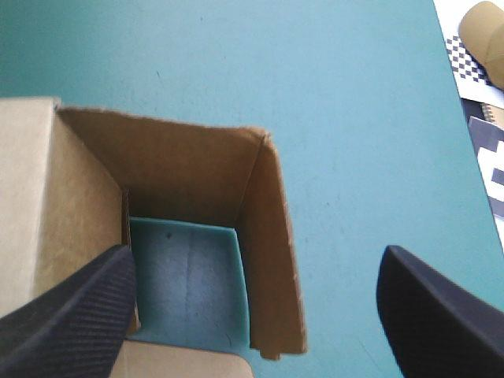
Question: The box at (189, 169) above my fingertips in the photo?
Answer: Yes.

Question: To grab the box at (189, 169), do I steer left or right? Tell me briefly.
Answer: Should be left.

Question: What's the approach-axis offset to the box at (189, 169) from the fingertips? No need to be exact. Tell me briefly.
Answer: 0.14 m from the fingertips.

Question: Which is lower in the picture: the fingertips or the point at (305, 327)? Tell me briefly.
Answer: The point at (305, 327) is lower in the picture.

